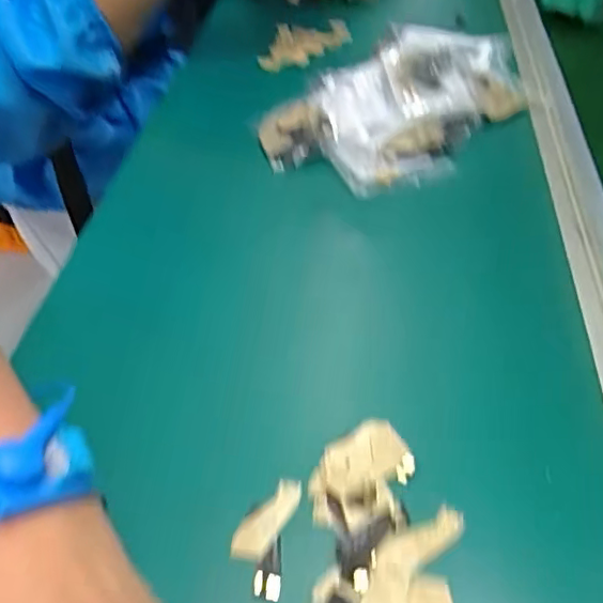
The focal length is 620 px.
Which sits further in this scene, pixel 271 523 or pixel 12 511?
pixel 271 523

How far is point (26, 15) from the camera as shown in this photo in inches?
20.81

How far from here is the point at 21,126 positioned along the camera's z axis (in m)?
0.574

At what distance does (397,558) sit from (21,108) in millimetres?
496

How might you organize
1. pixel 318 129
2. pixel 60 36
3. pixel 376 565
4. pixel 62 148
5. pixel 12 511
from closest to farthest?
pixel 12 511, pixel 376 565, pixel 318 129, pixel 60 36, pixel 62 148

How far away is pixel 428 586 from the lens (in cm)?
23.9

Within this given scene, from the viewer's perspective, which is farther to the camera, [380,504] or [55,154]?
[55,154]

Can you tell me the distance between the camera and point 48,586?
0.604ft

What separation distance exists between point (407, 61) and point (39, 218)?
1.512 ft

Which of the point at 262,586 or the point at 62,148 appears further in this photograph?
the point at 62,148

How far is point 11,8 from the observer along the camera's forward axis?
0.531 m

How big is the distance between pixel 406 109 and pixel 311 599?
33.9 cm

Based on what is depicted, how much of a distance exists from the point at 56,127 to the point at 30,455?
1.451 feet

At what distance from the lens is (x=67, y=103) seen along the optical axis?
549 mm

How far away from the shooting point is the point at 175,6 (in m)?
0.976

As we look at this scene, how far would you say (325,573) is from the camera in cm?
24.8

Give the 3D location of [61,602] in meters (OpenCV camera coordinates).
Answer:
(-0.068, 0.085, 0.180)

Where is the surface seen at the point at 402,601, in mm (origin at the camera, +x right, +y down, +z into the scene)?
(39, 115, 237)

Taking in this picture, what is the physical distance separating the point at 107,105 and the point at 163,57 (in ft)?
0.525

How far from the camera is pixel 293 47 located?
2.030 ft

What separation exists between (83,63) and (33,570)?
1.517 feet

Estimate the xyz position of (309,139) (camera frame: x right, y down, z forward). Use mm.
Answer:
(6, -121, 462)

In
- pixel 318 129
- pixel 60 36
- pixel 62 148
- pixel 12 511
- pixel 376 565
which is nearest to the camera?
pixel 12 511
